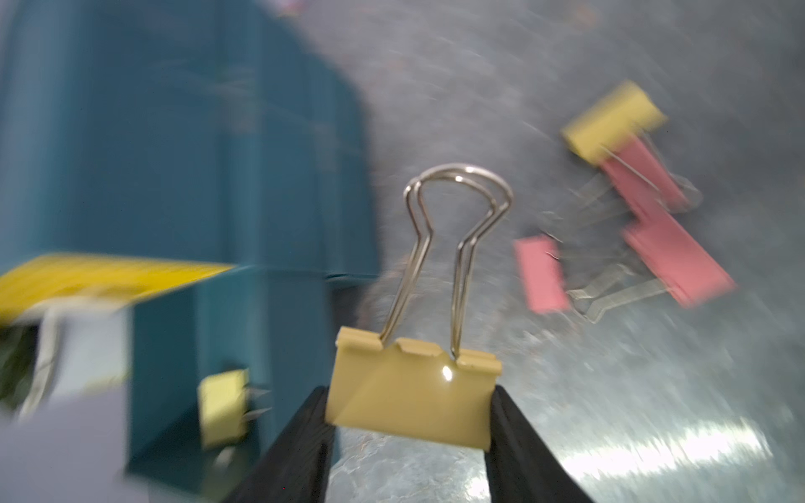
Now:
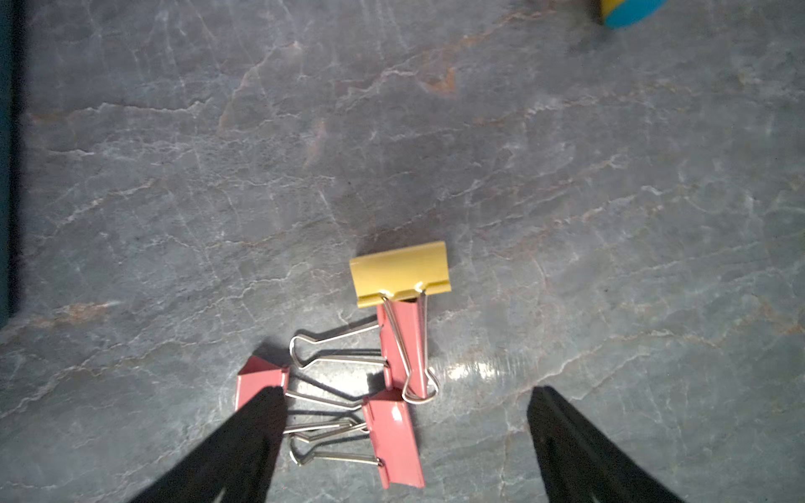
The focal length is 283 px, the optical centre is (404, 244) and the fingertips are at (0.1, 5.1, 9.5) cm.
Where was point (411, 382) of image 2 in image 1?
[671, 199]
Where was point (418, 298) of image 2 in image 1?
[639, 137]
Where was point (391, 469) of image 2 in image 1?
[686, 284]
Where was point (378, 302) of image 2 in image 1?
[602, 159]
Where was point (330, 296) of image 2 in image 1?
[555, 179]
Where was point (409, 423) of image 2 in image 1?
[686, 232]
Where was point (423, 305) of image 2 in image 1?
[648, 141]
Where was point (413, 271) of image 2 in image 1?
[620, 117]
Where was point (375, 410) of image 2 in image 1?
[645, 238]
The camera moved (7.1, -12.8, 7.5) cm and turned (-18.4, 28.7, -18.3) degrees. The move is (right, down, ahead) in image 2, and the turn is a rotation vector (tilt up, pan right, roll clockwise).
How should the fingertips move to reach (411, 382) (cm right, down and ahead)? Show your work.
Match in image 1: (671, 199)
Lens distortion: small
With the camera's turn undone = (671, 199) rotated by (18.4, -28.7, 18.3) degrees = (499, 175)
Parallax in y = 175 - 382 = -207 px
Pixels from centre = 175 - 244 = -69 px
Depth = (focal length × move down - pixels from centre × move ahead) / parallax = (283 × (-12.8) - (-69) × 7.5) / (-207) = (-3622.4 - (-517.5)) / (-207) = -3104.9 / (-207) = 15.0 cm
Right of the camera ≈ 0.4 cm
Down from the camera ≈ 6.8 cm
Offset = (right, down, depth) - fingertips = (0.4, 6.8, 15.0) - (0.1, 5.1, 9.5) = (0.3, 1.7, 5.5) cm
Would closing now pinch that exact spot? no
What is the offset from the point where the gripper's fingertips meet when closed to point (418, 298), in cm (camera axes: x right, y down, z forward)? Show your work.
Match in image 1: (639, 137)
Lens distortion: small
With the camera's turn undone = (639, 137) rotated by (18.4, -28.7, 18.3) degrees = (504, 115)
Parallax in y = 115 - 298 = -183 px
Pixels from centre = 115 - 244 = -129 px
Depth = (focal length × move down - pixels from centre × move ahead) / parallax = (283 × (-12.8) - (-129) × 7.5) / (-183) = (-3622.4 - (-967.5)) / (-183) = -2654.9 / (-183) = 14.5 cm
Right of the camera ≈ 0.7 cm
Down from the camera ≈ 2.5 cm
Offset = (right, down, depth) - fingertips = (0.7, 2.5, 14.5) - (0.1, 5.1, 9.5) = (0.6, -2.6, 5.0) cm
Would closing now pinch that exact spot? no
